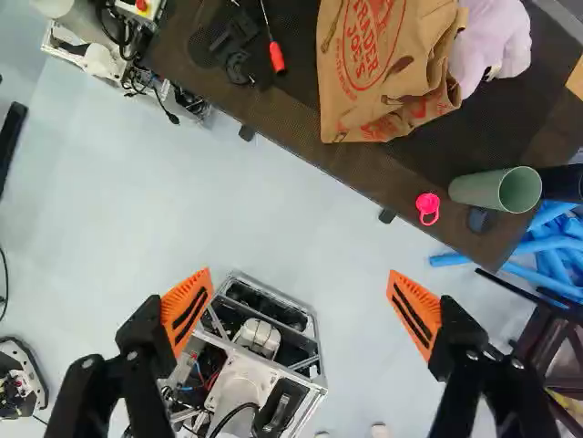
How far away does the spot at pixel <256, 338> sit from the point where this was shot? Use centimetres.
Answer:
83.0
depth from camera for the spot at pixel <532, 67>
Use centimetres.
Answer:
52.0
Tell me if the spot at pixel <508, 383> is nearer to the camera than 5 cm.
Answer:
No.
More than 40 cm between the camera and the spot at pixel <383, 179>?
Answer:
Yes.
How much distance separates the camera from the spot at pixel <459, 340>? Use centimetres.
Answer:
11.1
